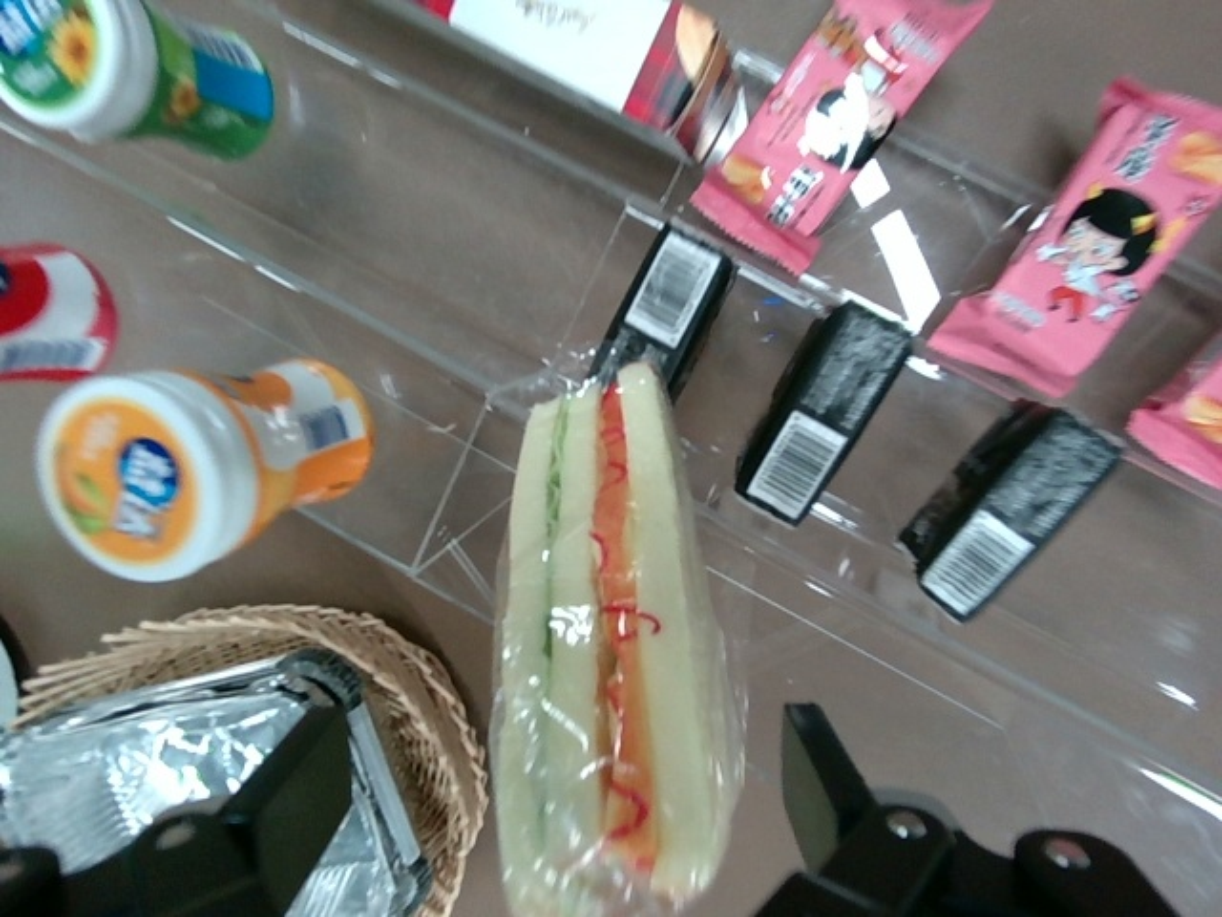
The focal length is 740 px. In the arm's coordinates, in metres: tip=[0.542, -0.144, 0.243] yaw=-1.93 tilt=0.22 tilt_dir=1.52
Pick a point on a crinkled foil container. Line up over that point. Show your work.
Crinkled foil container: at (119, 768)
Spot straight below the gripper: (600, 658)
Offset right in the image ≈ -0.343 m
Offset up in the image ≈ -0.178 m
Image right, in the arm's axes = (cos(yaw), sin(yaw)) = (cos(-1.93), sin(-1.93)) = (-0.352, -0.936)
Image up, in the arm's axes = (-sin(yaw), cos(yaw)) = (0.936, -0.352)
Move = offset right × image right + offset up × image up = -0.343 × (-0.352, -0.936) + (-0.178) × (0.936, -0.352) = (-0.046, 0.384) m
Goal = tip + move = (0.542, -0.144) + (-0.046, 0.384) = (0.496, 0.240) m
Distance to move = √((-0.046)² + 0.384²) = 0.387 m
Already lined up (within 0.02 m)? 0.387 ≥ 0.02, so no
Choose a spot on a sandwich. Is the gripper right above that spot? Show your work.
Sandwich: at (608, 640)
Spot straight below the gripper: (600, 658)
Offset right in the image ≈ 0.000 m
Offset up in the image ≈ 0.002 m
Image right, in the arm's axes = (cos(yaw), sin(yaw)) = (cos(-1.93), sin(-1.93)) = (-0.352, -0.936)
Image up, in the arm's axes = (-sin(yaw), cos(yaw)) = (0.936, -0.352)
Move = offset right × image right + offset up × image up = 0.000 × (-0.352, -0.936) + 0.002 × (0.936, -0.352) = (0.002, -0.001) m
Goal = tip + move = (0.542, -0.144) + (0.002, -0.001) = (0.544, -0.145) m
Distance to move = √(0.002² + (-0.001)²) = 0.002 m
Lined up (within 0.02 m)? 0.002 < 0.02, so yes
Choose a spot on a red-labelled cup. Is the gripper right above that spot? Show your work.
Red-labelled cup: at (48, 316)
Spot straight below the gripper: (600, 658)
Offset right in the image ≈ -0.202 m
Offset up in the image ≈ 0.088 m
Image right, in the arm's axes = (cos(yaw), sin(yaw)) = (cos(-1.93), sin(-1.93)) = (-0.352, -0.936)
Image up, in the arm's axes = (-sin(yaw), cos(yaw)) = (0.936, -0.352)
Move = offset right × image right + offset up × image up = -0.202 × (-0.352, -0.936) + 0.088 × (0.936, -0.352) = (0.153, 0.158) m
Goal = tip + move = (0.542, -0.144) + (0.153, 0.158) = (0.695, 0.014) m
Distance to move = √(0.153² + 0.158²) = 0.220 m
Lined up (within 0.02 m)? 0.220 ≥ 0.02, so no
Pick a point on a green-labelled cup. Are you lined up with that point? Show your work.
Green-labelled cup: at (144, 79)
Spot straight below the gripper: (600, 658)
Offset right in the image ≈ -0.167 m
Offset up in the image ≈ 0.164 m
Image right, in the arm's axes = (cos(yaw), sin(yaw)) = (cos(-1.93), sin(-1.93)) = (-0.352, -0.936)
Image up, in the arm's axes = (-sin(yaw), cos(yaw)) = (0.936, -0.352)
Move = offset right × image right + offset up × image up = -0.167 × (-0.352, -0.936) + 0.164 × (0.936, -0.352) = (0.212, 0.099) m
Goal = tip + move = (0.542, -0.144) + (0.212, 0.099) = (0.754, -0.045) m
Distance to move = √(0.212² + 0.099²) = 0.234 m
Lined up (within 0.02 m)? 0.234 ≥ 0.02, so no
